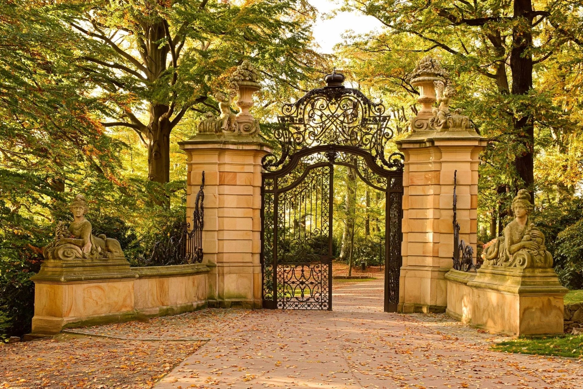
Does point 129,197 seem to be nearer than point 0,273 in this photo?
No

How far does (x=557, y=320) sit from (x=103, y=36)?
13.7 metres

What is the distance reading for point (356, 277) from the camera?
2698cm

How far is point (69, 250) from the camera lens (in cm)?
952

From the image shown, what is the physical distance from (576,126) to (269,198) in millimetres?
8555

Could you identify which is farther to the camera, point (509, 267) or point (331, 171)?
point (331, 171)

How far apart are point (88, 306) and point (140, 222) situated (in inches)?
168

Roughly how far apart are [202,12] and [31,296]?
27.2 ft

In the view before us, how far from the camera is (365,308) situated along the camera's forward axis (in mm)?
14336

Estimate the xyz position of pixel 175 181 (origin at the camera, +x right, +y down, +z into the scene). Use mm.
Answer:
(-3008, -329, 15875)

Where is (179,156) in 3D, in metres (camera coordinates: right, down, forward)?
(-3.79, -1.29, 20.84)

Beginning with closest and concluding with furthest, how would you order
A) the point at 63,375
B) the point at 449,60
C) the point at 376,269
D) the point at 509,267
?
the point at 63,375 → the point at 509,267 → the point at 449,60 → the point at 376,269

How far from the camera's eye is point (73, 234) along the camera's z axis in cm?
975

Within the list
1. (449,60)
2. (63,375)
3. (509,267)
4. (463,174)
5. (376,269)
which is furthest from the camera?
(376,269)

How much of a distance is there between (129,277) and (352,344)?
13.2 feet

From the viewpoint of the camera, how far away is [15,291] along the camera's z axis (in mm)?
11008

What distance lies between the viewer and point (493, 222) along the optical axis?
76.1 feet

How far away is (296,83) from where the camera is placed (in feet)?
57.8

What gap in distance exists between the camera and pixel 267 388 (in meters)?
5.81

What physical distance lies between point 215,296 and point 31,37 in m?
5.98

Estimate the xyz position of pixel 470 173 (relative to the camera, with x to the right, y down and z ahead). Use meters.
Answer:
(3.49, -0.41, 11.99)

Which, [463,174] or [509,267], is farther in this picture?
[463,174]

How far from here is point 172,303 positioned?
37.4 ft
